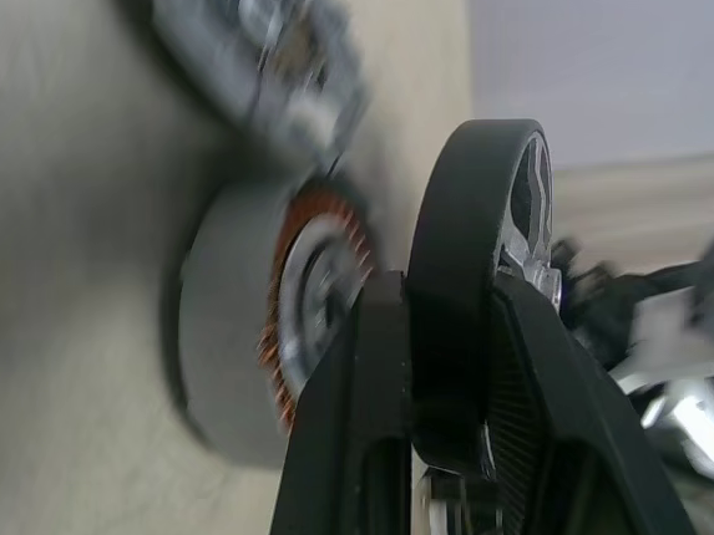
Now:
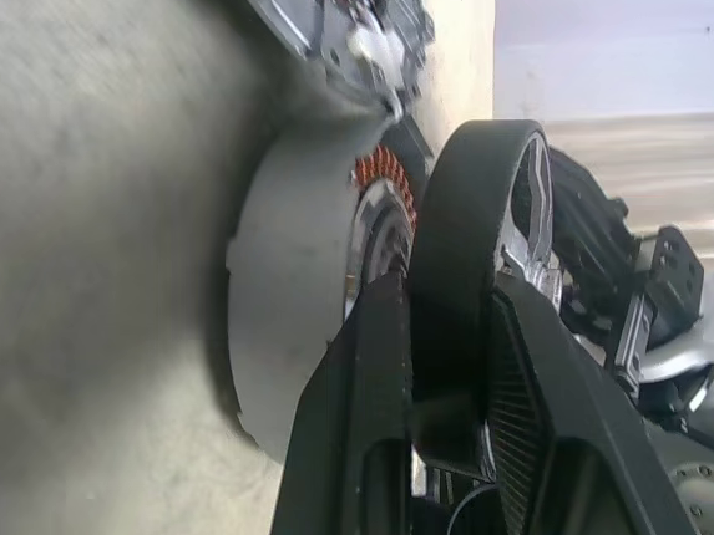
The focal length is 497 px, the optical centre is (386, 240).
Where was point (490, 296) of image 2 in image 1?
on the gripper
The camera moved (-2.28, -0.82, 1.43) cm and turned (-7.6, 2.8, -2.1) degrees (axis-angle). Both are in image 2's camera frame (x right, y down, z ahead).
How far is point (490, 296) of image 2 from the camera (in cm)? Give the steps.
Same point in image 1: it moves with the camera, so can't triangulate
Depth by eye ≈ 8.0 cm
